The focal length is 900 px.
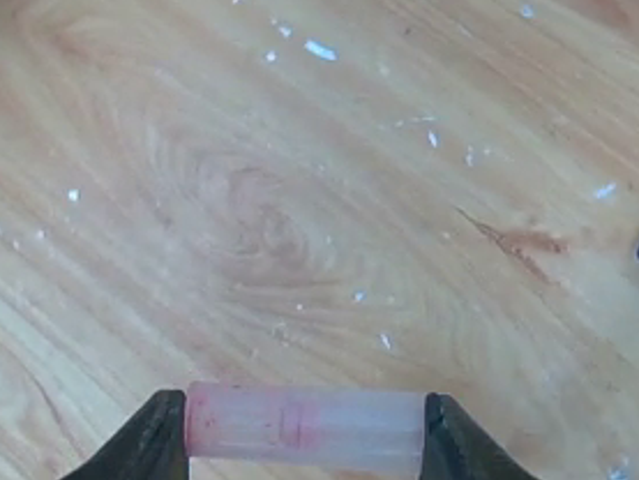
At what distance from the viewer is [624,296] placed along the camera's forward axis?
0.230 metres

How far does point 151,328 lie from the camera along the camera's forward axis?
246 mm

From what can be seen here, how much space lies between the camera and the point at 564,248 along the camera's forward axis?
0.762 feet

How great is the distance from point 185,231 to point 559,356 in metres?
0.105

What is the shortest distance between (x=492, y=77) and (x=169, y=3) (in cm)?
8.9

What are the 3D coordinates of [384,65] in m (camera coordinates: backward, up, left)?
(-0.240, 0.046, -0.017)

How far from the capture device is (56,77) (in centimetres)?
25.2

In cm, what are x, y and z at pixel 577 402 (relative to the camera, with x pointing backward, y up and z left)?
(-23.0, -4.2, -6.7)

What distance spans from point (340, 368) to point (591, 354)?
0.065m

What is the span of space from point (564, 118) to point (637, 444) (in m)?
0.086

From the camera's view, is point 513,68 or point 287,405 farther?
point 513,68

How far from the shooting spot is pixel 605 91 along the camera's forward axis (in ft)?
0.762

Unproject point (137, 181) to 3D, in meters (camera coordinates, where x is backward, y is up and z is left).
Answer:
(-0.248, 0.016, 0.050)

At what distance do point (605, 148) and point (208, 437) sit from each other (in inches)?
5.95

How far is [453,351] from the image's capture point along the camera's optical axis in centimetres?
23.5

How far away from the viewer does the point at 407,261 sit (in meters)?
0.237

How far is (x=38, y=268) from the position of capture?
0.822 ft

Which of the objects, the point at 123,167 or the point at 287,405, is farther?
the point at 123,167

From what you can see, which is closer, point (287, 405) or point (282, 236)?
point (287, 405)

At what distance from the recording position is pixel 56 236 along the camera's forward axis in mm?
250

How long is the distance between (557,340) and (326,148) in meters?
0.078
